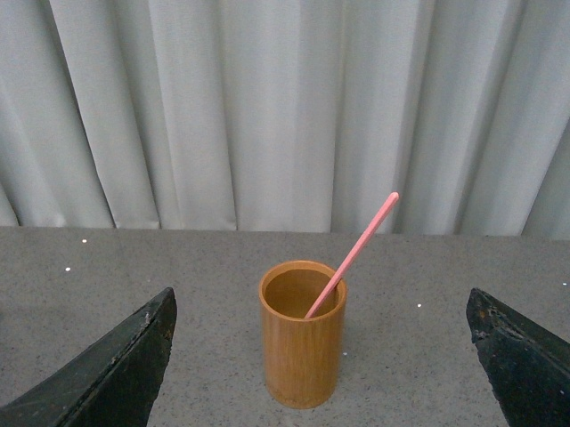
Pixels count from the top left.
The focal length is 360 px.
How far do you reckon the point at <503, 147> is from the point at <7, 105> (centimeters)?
80.0 centimeters.
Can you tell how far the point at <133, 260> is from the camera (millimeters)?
567 millimeters.
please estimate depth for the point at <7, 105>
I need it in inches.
21.4 inches.
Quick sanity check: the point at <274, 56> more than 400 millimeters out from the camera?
Yes.
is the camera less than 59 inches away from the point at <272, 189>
Yes.
